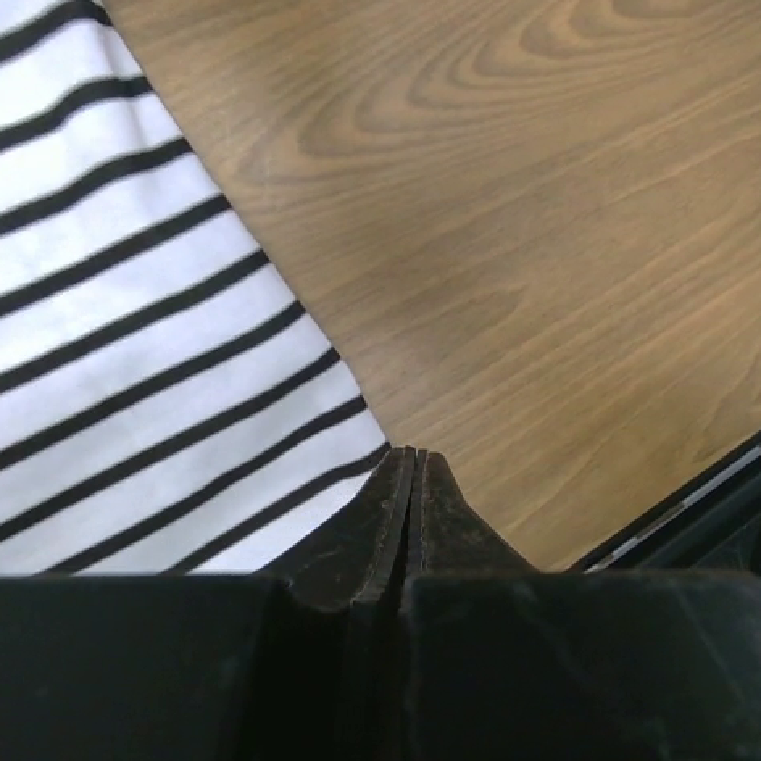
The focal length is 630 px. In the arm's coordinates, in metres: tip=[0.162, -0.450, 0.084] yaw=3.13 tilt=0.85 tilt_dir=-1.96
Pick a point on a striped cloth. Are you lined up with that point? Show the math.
Striped cloth: at (141, 410)
Where the gripper would land if it went straight down: (342, 422)
Error right in the picture ≈ -0.062 m
Error up in the picture ≈ 0.008 m
Picture right, in the arm's axes = (cos(yaw), sin(yaw)) = (cos(3.13), sin(3.13)) = (-1.000, 0.012)
Picture up, in the arm's axes = (-sin(yaw), cos(yaw)) = (-0.012, -1.000)
Move = error right · picture right + error up · picture up = -0.062 · (-1.000, 0.012) + 0.008 · (-0.012, -1.000) = (0.062, -0.009) m
Goal = tip + move = (0.162, -0.450) + (0.062, -0.009) = (0.224, -0.459) m
Distance to move = √(0.062² + (-0.009)²) = 0.063 m
Lined up (within 0.02 m)? 0.063 ≥ 0.02, so no
